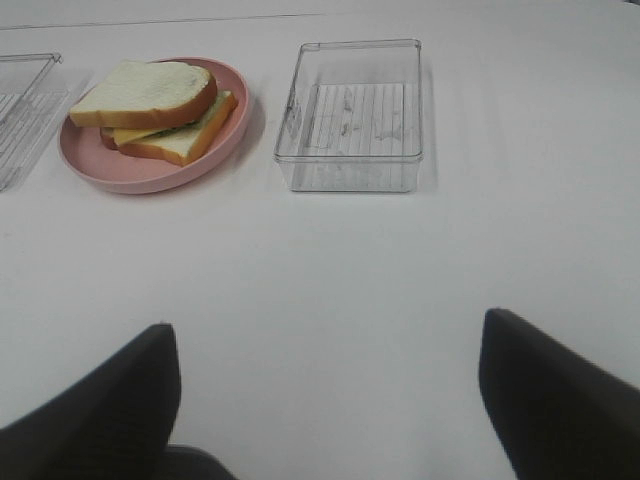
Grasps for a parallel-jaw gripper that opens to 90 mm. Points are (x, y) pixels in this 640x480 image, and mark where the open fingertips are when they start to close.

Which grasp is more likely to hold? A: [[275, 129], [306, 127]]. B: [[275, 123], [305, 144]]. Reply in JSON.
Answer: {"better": "A", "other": "off_balance"}

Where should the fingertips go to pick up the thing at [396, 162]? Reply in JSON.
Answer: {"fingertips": [[276, 125], [310, 121]]}

